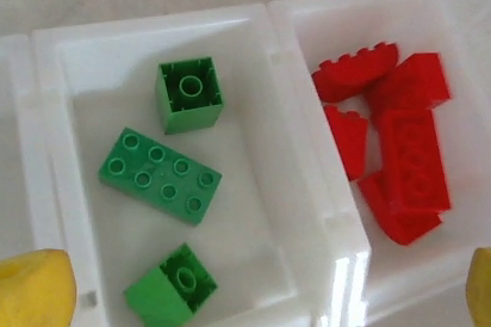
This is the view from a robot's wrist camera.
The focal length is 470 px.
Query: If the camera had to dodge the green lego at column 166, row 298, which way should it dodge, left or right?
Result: right
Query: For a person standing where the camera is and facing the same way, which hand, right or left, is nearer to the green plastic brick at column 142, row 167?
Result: left
